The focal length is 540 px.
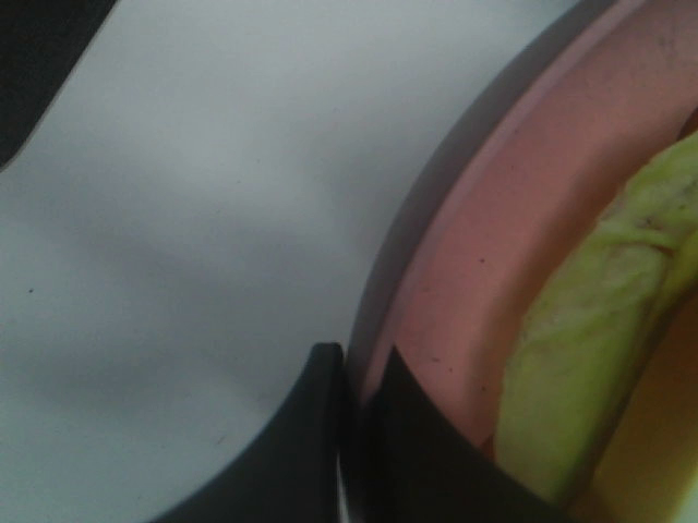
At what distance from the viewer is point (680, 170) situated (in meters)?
0.123

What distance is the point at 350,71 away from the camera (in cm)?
22.8

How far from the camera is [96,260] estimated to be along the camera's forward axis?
222 millimetres

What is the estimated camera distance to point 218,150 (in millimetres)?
222

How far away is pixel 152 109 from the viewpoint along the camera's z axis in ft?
0.689

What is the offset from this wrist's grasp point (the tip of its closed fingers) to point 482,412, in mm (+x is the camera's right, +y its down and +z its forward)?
(33, 12, 17)

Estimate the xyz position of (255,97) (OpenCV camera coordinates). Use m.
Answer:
(-0.037, -0.058, 0.220)

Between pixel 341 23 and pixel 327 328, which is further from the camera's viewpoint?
pixel 327 328

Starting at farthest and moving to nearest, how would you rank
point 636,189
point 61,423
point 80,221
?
point 61,423 > point 80,221 > point 636,189

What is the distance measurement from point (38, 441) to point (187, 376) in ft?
0.218

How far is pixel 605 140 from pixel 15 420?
9.71 inches

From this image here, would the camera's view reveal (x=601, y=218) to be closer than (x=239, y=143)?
Yes

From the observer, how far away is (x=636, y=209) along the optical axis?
125 millimetres

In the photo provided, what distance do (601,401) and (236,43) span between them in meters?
0.174

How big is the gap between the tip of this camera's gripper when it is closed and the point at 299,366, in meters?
0.154

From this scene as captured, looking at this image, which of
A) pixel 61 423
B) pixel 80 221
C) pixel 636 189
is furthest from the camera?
pixel 61 423

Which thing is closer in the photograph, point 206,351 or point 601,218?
point 601,218

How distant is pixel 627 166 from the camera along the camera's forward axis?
0.417ft

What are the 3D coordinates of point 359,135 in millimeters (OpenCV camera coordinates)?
(5, -46, 238)

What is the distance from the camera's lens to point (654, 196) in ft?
0.407

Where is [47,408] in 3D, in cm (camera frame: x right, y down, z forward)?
(-12.9, 7.2, 23.5)

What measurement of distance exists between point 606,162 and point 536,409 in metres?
0.060

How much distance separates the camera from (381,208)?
0.252 meters

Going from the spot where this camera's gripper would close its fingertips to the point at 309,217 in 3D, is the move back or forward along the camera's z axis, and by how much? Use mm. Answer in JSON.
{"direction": "forward", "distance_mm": 122}

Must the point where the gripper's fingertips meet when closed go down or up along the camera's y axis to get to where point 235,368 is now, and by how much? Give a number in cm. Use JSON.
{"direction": "down", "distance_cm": 3.0}

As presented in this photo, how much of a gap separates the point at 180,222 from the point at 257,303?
0.051 m

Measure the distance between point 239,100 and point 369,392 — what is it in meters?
0.156
